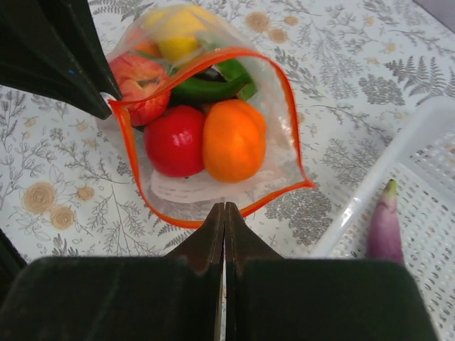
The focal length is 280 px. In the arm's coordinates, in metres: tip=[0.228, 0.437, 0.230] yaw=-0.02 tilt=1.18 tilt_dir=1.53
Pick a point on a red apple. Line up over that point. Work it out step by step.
Red apple: at (173, 138)
Going straight down, the gripper lands at: (218, 239)
Error right in the image ≈ -0.046 m
Error up in the image ≈ 0.085 m
Image right, in the arm's axes = (cos(yaw), sin(yaw)) = (cos(-0.02), sin(-0.02)) = (1.000, -0.020)
Image up, in the arm's axes = (-sin(yaw), cos(yaw)) = (0.020, 1.000)
Move = error right × image right + error up × image up = -0.046 × (1.000, -0.020) + 0.085 × (0.020, 1.000) = (-0.044, 0.086) m
New position = tip + move = (0.228, 0.437) + (-0.044, 0.086) = (0.184, 0.523) m
Distance to move = √((-0.044)² + 0.086²) = 0.097 m
Lined up before moving (within 0.02 m)? 0.097 ≥ 0.02, so no
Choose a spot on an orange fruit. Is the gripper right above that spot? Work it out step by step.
Orange fruit: at (236, 127)
Going straight down, the gripper lands at: (218, 239)
Error right in the image ≈ 0.013 m
Error up in the image ≈ 0.090 m
Image right, in the arm's axes = (cos(yaw), sin(yaw)) = (cos(-0.02), sin(-0.02)) = (1.000, -0.020)
Image up, in the arm's axes = (-sin(yaw), cos(yaw)) = (0.020, 1.000)
Move = error right × image right + error up × image up = 0.013 × (1.000, -0.020) + 0.090 × (0.020, 1.000) = (0.015, 0.090) m
New position = tip + move = (0.228, 0.437) + (0.015, 0.090) = (0.243, 0.527) m
Distance to move = √(0.015² + 0.090²) = 0.091 m
Lined up (within 0.02 m)? 0.091 ≥ 0.02, so no
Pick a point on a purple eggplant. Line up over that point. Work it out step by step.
Purple eggplant: at (384, 238)
Going straight down, the gripper lands at: (218, 239)
Error right in the image ≈ 0.201 m
Error up in the image ≈ 0.001 m
Image right, in the arm's axes = (cos(yaw), sin(yaw)) = (cos(-0.02), sin(-0.02)) = (1.000, -0.020)
Image up, in the arm's axes = (-sin(yaw), cos(yaw)) = (0.020, 1.000)
Move = error right × image right + error up × image up = 0.201 × (1.000, -0.020) + 0.001 × (0.020, 1.000) = (0.201, -0.003) m
New position = tip + move = (0.228, 0.437) + (0.201, -0.003) = (0.429, 0.434) m
Distance to move = √(0.201² + (-0.003)²) = 0.201 m
Lined up before moving (within 0.02 m)? 0.201 ≥ 0.02, so no
